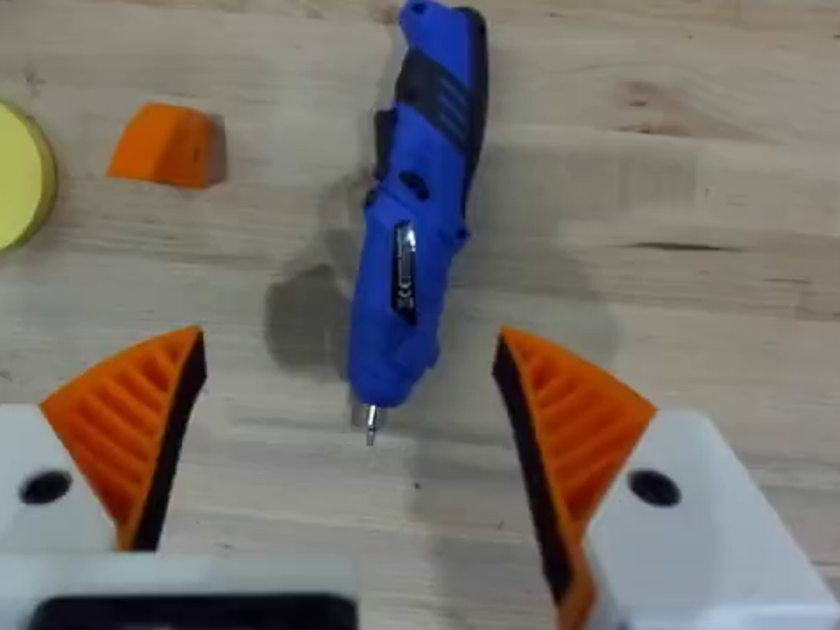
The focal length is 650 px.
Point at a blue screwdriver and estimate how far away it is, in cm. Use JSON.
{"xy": [432, 126], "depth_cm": 31.7}
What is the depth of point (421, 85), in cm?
31.7
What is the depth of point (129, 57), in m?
0.355
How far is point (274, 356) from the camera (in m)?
0.375
